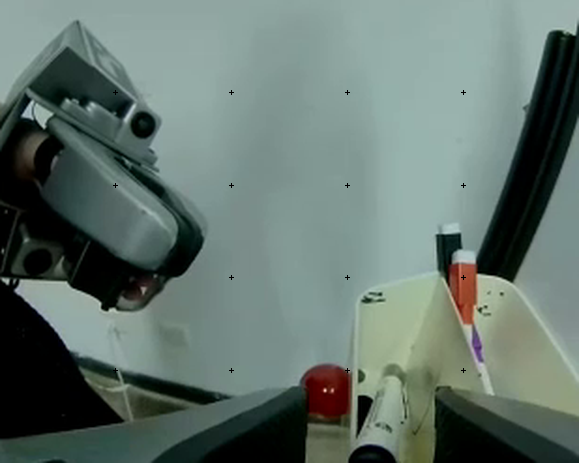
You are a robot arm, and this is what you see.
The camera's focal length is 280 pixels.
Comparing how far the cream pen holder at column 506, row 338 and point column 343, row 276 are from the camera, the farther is point column 343, row 276.
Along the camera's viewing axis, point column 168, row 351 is 86.2 cm out.
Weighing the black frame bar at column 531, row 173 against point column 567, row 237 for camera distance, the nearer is point column 567, row 237.
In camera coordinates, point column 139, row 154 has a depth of 18.3 cm.
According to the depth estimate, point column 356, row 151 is 53.3 cm from the camera.
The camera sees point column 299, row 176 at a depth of 57.9 cm.
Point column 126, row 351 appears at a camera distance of 91.3 cm.
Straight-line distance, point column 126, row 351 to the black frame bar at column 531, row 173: 114.5 cm.
